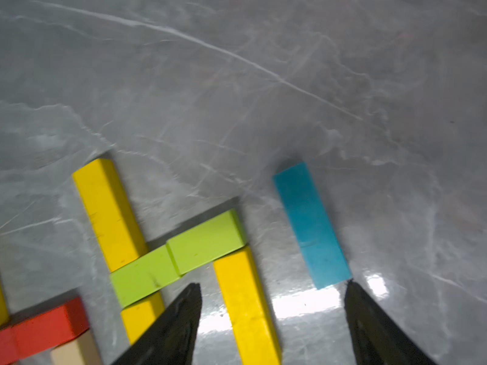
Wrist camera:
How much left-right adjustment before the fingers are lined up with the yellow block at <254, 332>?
0.009 meters left

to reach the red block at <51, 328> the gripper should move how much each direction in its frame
0.196 meters left, then 0.111 meters down, then 0.047 meters forward

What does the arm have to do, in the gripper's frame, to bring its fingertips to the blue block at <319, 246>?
0.041 meters right, then 0.026 meters down, then 0.057 meters forward

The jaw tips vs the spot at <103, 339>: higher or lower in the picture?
higher

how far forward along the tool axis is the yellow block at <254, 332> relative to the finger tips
0.033 meters

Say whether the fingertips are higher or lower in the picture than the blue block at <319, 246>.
lower

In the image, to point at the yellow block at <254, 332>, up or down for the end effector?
down

